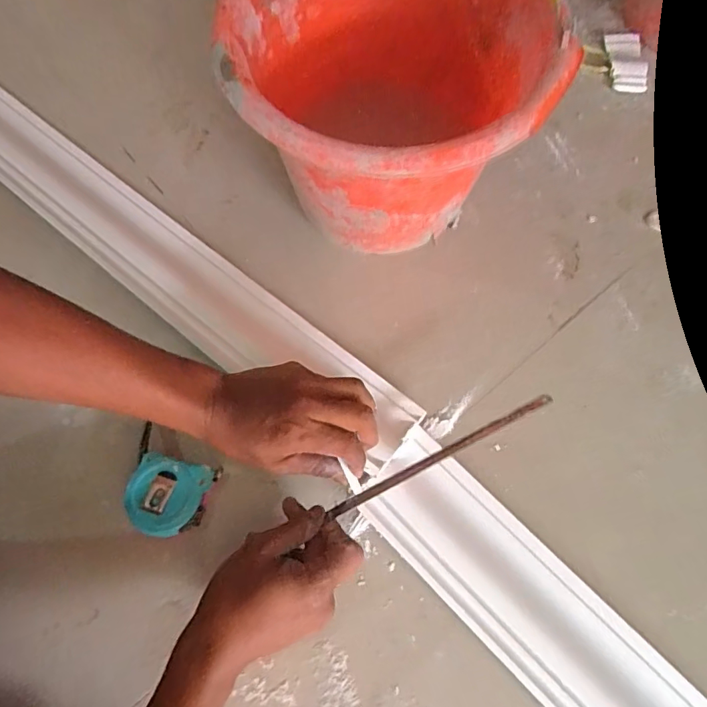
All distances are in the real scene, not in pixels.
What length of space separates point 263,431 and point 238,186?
33.9 cm

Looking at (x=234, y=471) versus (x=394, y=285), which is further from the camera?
(x=394, y=285)

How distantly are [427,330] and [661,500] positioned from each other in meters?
0.267

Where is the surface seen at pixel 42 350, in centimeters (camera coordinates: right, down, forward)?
(-19.2, -0.2, 30.2)

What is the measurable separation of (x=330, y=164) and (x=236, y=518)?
306 mm

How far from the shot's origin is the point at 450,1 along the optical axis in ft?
1.610

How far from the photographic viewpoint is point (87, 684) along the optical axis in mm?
382

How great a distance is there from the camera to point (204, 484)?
41.5cm

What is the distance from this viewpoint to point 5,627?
0.398m

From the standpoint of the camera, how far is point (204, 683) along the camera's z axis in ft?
1.029

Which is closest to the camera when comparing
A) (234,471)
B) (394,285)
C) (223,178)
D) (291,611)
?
(291,611)

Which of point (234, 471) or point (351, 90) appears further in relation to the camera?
point (351, 90)

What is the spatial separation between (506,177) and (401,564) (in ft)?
1.433

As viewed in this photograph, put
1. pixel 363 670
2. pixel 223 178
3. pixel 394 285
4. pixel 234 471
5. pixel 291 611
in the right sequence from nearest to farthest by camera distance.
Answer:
pixel 291 611, pixel 363 670, pixel 234 471, pixel 394 285, pixel 223 178

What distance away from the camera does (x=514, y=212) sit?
1.842ft

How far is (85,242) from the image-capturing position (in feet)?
1.668

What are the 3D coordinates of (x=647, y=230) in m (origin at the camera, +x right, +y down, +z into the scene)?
(0.332, -0.139, 0.564)

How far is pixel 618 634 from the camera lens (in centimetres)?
39.4

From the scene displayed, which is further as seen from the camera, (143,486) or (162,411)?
(143,486)

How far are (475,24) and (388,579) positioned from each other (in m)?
0.528

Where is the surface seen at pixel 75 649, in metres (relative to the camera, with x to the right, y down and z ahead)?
(-0.225, 0.240, 0.393)

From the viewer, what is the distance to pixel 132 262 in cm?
49.6

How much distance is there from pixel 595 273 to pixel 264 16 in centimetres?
41.6
